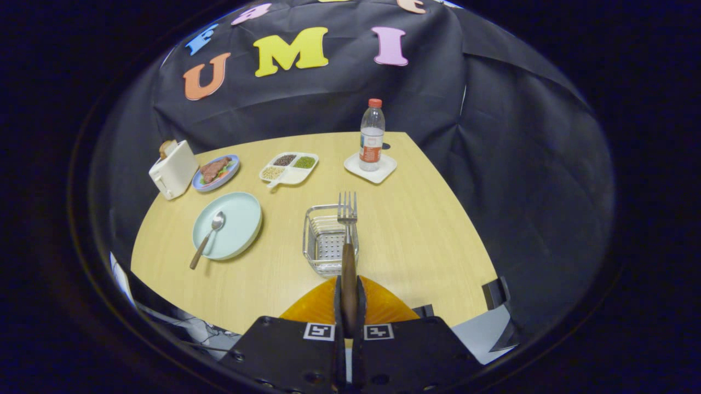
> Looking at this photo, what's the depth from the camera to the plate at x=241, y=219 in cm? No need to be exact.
37 cm
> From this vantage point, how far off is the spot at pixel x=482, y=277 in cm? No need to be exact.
27 cm
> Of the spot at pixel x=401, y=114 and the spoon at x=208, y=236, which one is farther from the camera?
the spot at pixel x=401, y=114
